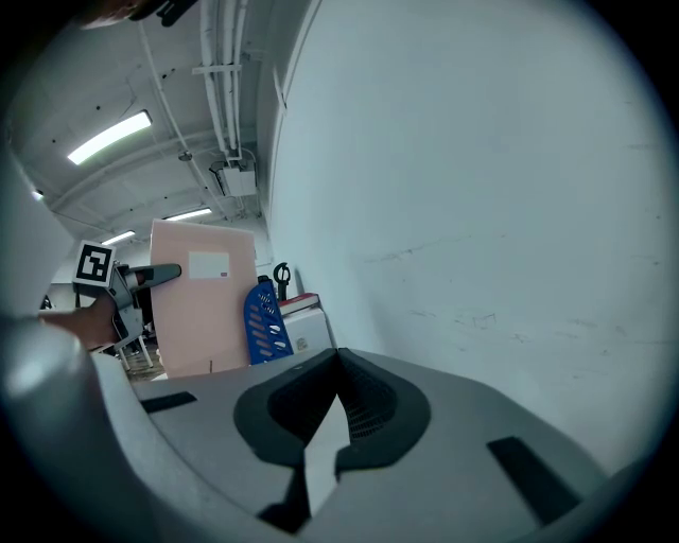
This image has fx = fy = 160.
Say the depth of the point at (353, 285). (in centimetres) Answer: 50.4 cm.
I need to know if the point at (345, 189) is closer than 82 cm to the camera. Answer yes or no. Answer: Yes.
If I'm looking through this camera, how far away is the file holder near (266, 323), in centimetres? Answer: 36.9 cm.
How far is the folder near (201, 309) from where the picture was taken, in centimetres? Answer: 23.3 cm.
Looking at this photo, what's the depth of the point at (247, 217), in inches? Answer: 189.6 in.
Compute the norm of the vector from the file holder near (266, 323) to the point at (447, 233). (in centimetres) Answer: 42.0 cm.
